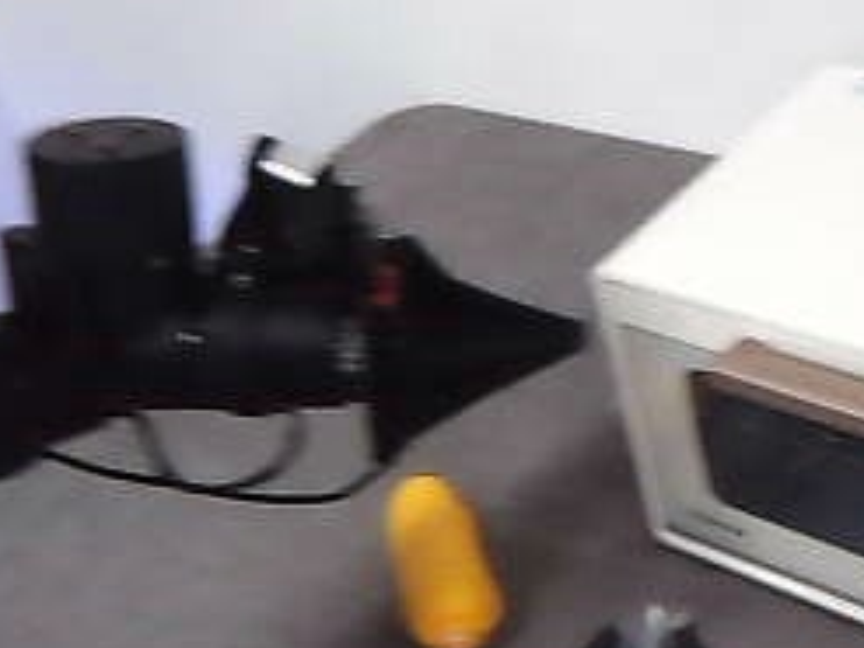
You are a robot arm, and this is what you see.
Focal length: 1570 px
<question>The dark cylinder at (113, 204) or the elongated yellow-orange vegetable at (445, 586): which one is farther away from the camera?</question>
<answer>The elongated yellow-orange vegetable</answer>
<question>Measure longest side of the dark cylinder at (113, 204). Use centimetres. No need to be exact.</question>
<answer>~9 centimeters</answer>
